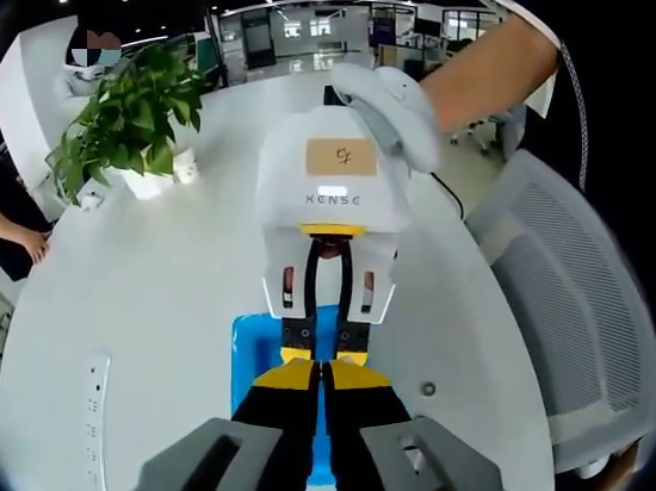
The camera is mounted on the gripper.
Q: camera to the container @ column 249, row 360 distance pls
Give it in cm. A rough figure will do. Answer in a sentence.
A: Along the camera's viewing axis, the container @ column 249, row 360 is 23 centimeters out.
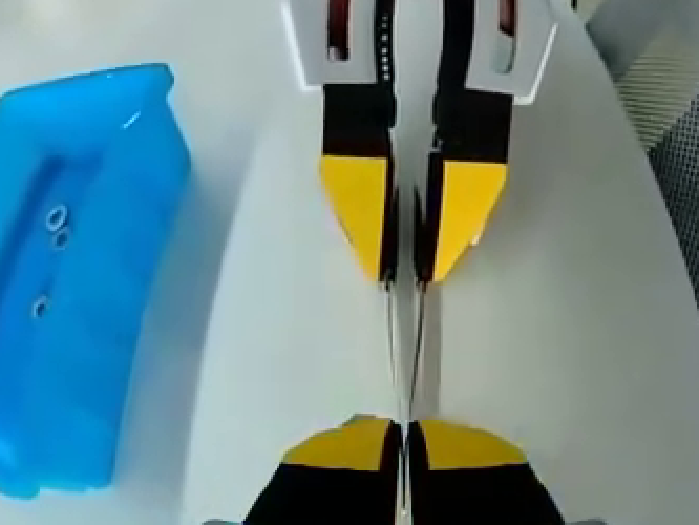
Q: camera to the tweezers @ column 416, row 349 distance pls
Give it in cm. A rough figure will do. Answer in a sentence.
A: Along the camera's viewing axis, the tweezers @ column 416, row 349 is 15 centimeters out.
